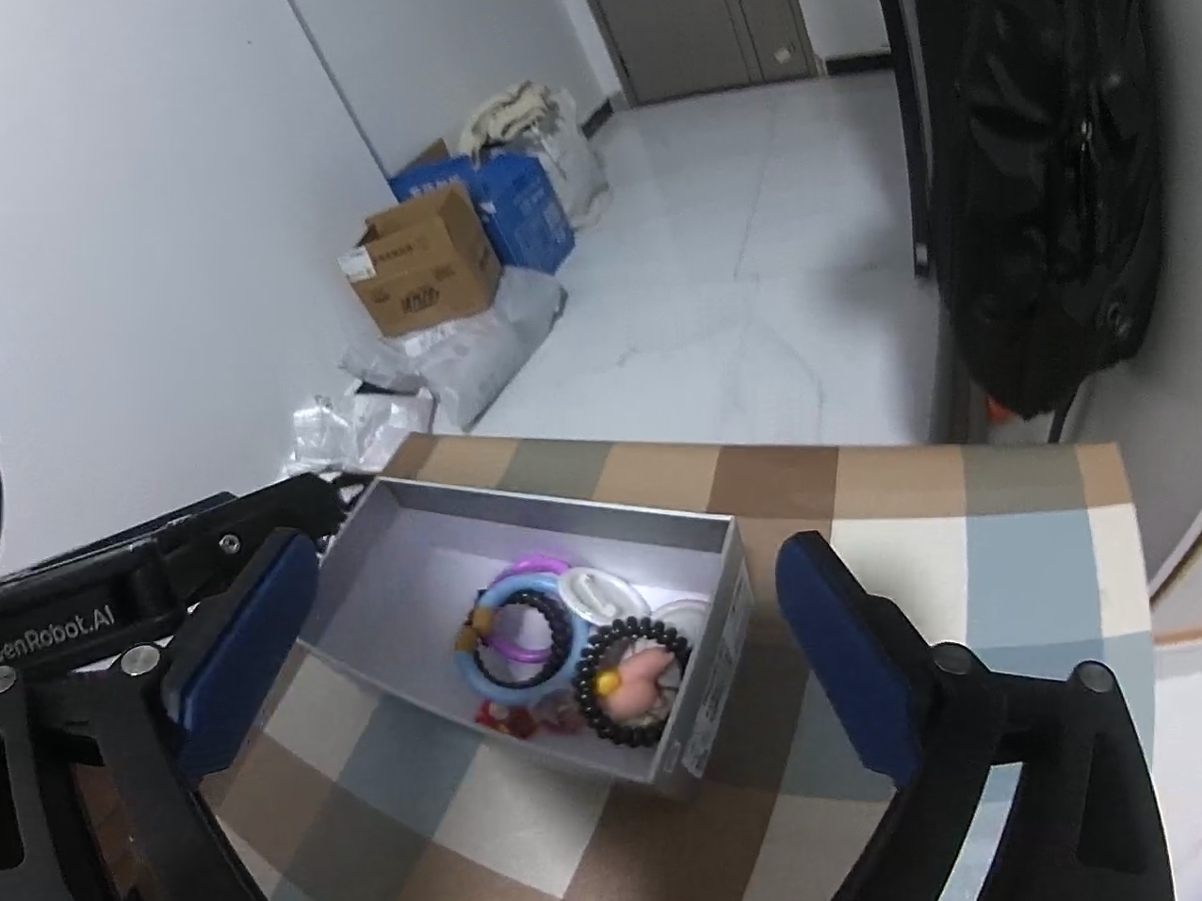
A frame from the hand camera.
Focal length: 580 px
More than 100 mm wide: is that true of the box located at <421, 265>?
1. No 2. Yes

2. Yes

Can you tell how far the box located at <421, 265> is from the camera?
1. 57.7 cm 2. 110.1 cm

2. 110.1 cm

